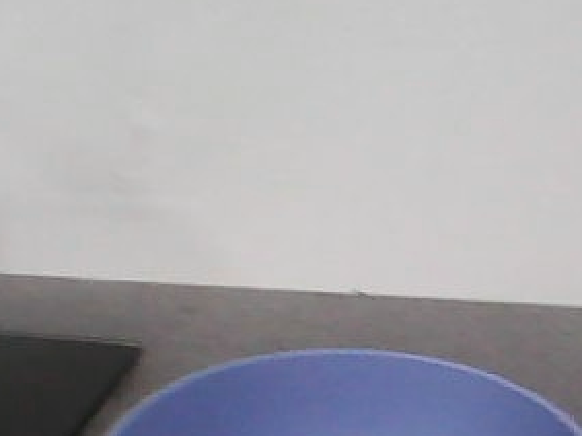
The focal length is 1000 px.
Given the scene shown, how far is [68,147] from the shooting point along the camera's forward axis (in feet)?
2.030

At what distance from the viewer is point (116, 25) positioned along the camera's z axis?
59.3 cm

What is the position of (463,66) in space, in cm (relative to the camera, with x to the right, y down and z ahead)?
(9.7, -8.5, 58.0)

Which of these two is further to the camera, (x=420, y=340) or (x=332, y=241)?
(x=332, y=241)

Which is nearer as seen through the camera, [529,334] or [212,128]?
[529,334]

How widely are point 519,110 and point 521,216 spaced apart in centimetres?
6.4

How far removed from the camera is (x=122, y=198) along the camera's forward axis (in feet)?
2.053

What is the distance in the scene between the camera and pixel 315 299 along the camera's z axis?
61.5 cm

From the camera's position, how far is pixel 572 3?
0.563 meters

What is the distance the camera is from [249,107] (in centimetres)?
60.0

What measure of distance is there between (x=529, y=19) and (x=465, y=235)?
12.9 cm

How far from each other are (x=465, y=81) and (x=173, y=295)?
21.7 centimetres

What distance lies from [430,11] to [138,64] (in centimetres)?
17.2

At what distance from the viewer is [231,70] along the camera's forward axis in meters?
0.594

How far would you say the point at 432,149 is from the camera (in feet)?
1.954

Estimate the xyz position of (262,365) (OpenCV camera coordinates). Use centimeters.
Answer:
(-1.1, 5.5, 37.2)

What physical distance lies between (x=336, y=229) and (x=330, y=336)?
0.082 metres

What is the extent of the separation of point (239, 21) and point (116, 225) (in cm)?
15.0

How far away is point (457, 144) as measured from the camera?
59.4 cm

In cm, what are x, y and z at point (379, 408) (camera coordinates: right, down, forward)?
(3.3, 7.2, 37.8)
